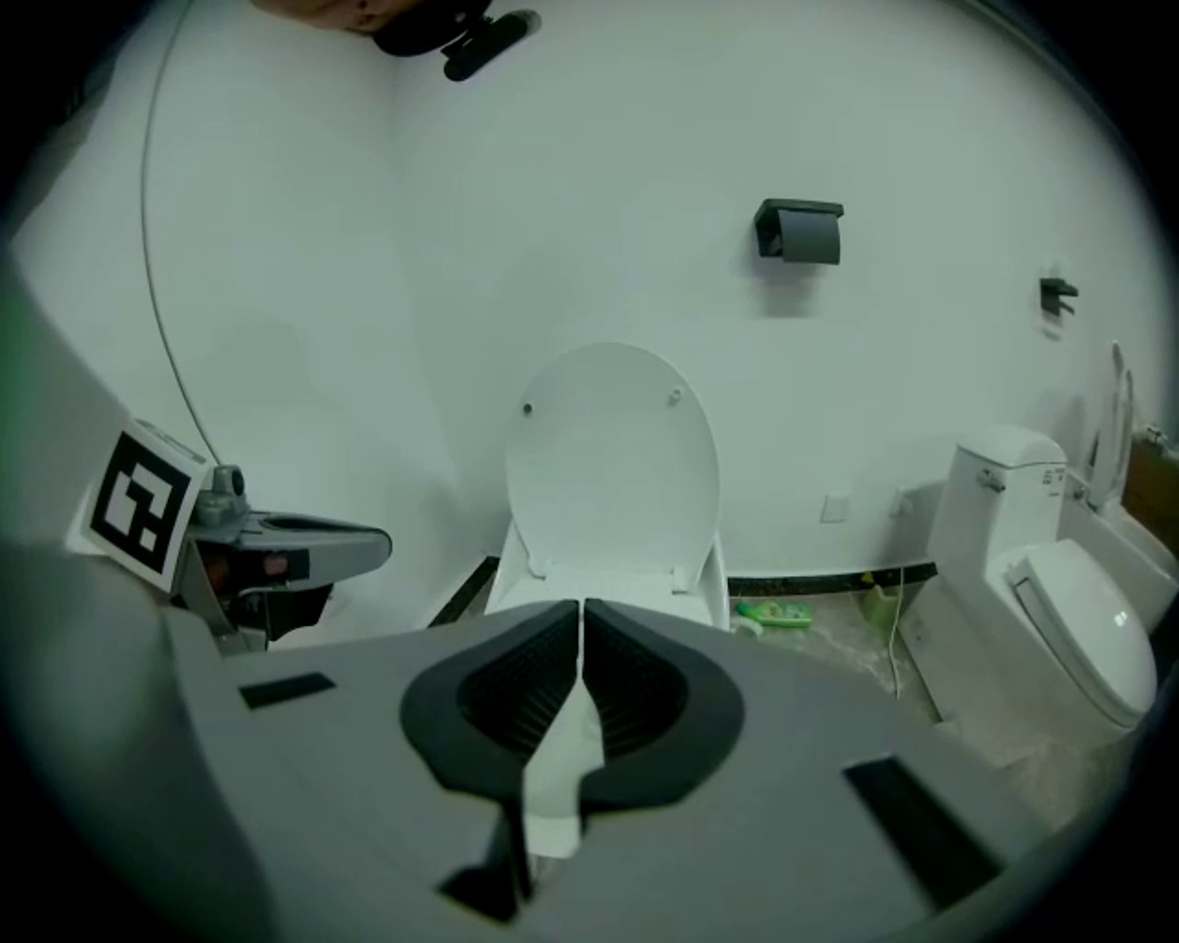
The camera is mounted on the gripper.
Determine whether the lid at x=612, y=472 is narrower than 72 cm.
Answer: yes
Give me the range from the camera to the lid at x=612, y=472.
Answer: It's roughly 455 mm from the lens.
